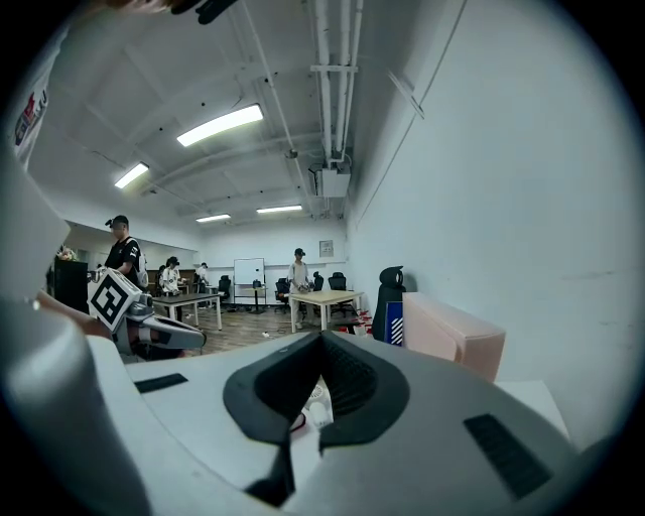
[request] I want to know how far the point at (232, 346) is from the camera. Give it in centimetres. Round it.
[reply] 222 cm.
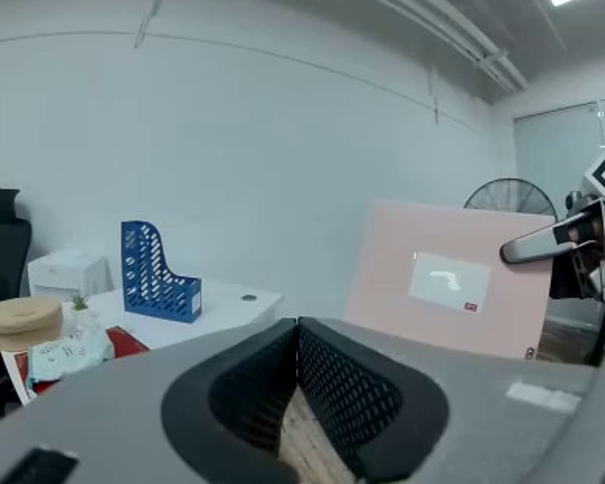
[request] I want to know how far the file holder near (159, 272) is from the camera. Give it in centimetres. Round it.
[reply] 77 cm.
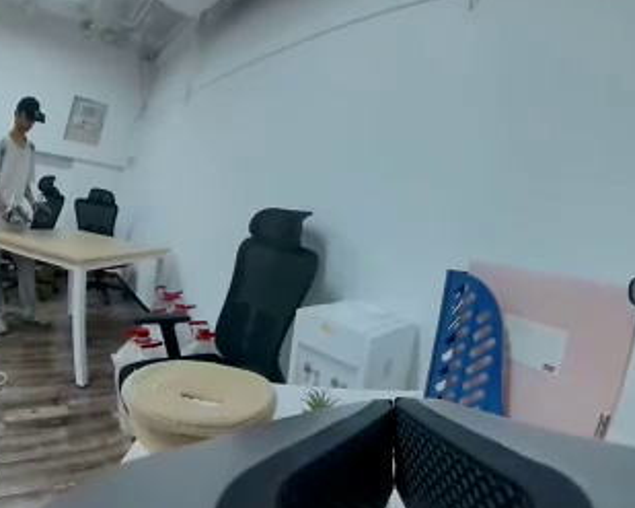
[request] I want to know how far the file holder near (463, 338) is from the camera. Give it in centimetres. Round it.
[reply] 41 cm.
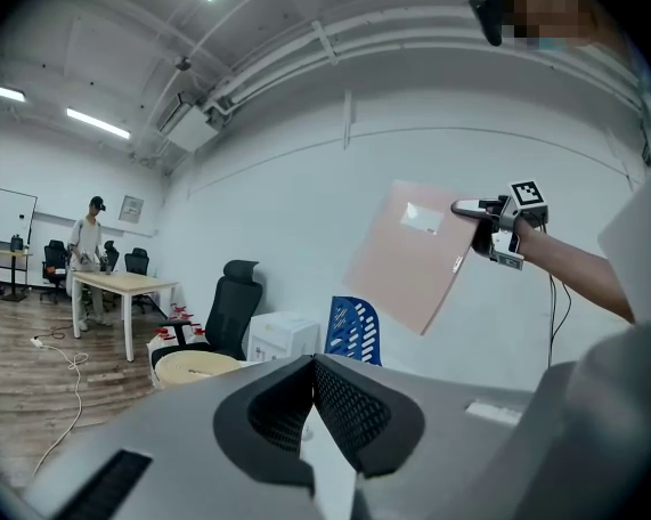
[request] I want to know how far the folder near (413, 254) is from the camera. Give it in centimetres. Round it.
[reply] 37 cm.
